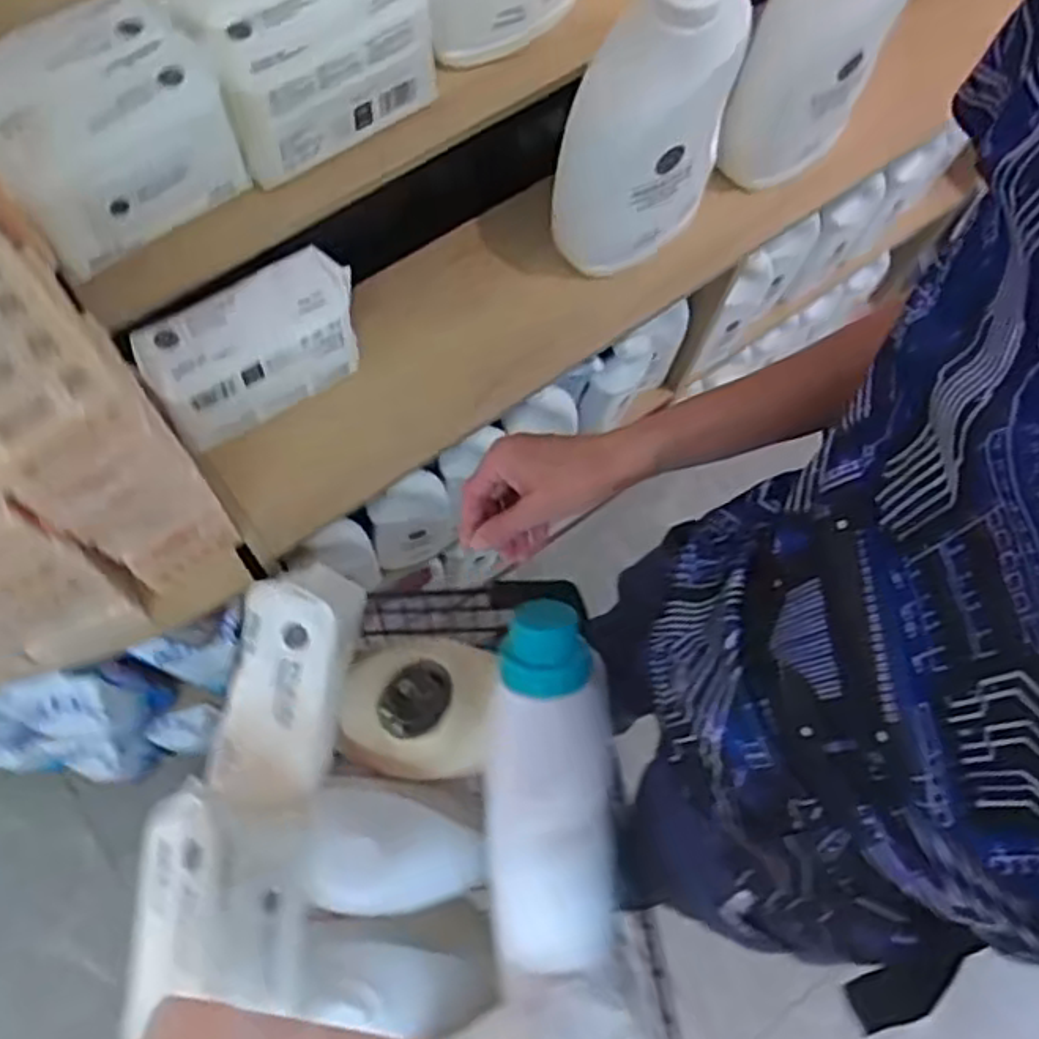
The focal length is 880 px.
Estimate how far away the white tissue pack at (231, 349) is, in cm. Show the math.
Edge pixels: (143, 382), (351, 279)
Real size ≈ 20.9 cm
Size in pixels = sqrt((351 - 143)^2 + (382 - 279)^2) = 232 px
Depth = focal length * real size / size in pixels = 880 * 20.9 / 232 = 79.3 cm
